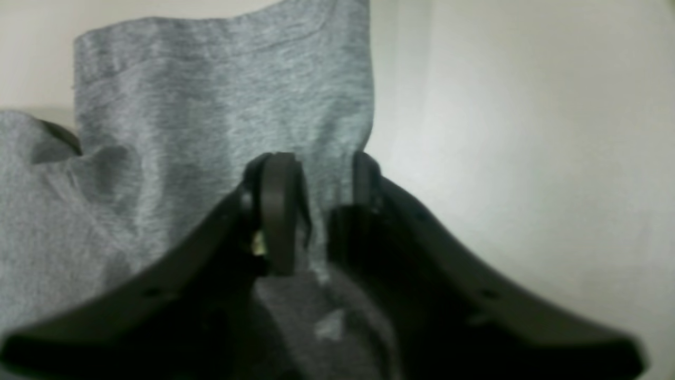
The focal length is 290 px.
[request] closer to camera: pixel (22, 44) or pixel (498, 189)?
[reply] Pixel (498, 189).
[request] Find the distance between pixel (526, 65) and the camera.
[reply] 0.098 m.
[request] Along the viewing direction, how far away is pixel (494, 70)?
[reply] 0.100 m.
